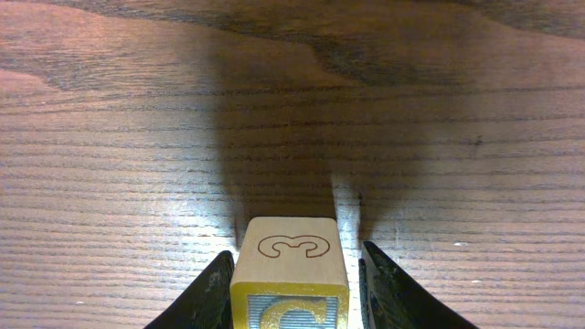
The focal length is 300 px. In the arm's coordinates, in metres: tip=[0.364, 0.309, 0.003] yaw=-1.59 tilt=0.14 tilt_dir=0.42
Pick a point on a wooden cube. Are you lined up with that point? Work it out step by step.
Wooden cube: pixel (288, 265)
Going straight down, the gripper lands at: (288, 271)
Offset right in the picture ≈ 0.001 m
Offset up in the picture ≈ 0.012 m
Picture right, in the arm's axes = (cos(yaw), sin(yaw)) = (cos(-1.59), sin(-1.59)) = (-0.019, -1.000)
Picture up, in the arm's axes = (-sin(yaw), cos(yaw)) = (1.000, -0.019)
Move = offset right × picture right + offset up × picture up = 0.001 × (-0.019, -1.000) + 0.012 × (1.000, -0.019) = (0.012, -0.001) m
New position = tip + move = (0.364, 0.309) + (0.012, -0.001) = (0.376, 0.308) m
Length of the move = √(0.012² + (-0.001)²) = 0.012 m
Lined up (within 0.02 m)? 0.012 < 0.02, so yes
